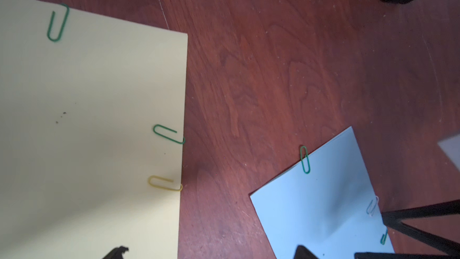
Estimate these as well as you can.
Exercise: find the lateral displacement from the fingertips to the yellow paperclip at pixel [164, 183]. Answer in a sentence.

Seen from the wrist camera, the yellow paperclip at pixel [164, 183] is offset from the fingertips by 39 mm to the left.

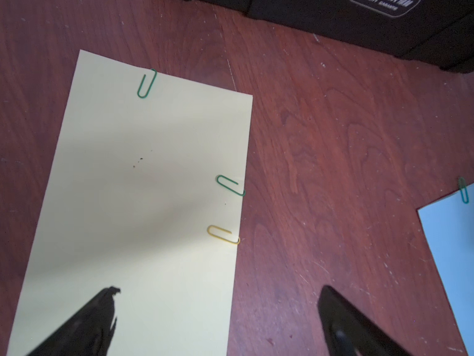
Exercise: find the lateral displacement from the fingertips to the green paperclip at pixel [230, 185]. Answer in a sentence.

Seen from the wrist camera, the green paperclip at pixel [230, 185] is offset from the fingertips by 10 mm to the right.

